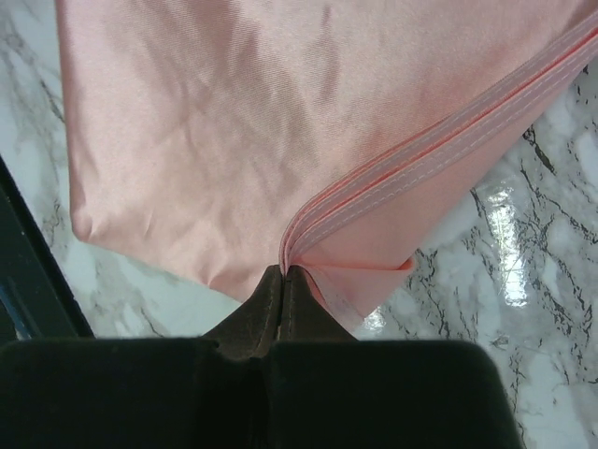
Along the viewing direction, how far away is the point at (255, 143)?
173 millimeters
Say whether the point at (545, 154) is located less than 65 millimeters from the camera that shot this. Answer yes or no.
no
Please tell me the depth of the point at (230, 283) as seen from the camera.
204 millimeters
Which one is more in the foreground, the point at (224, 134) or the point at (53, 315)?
the point at (224, 134)
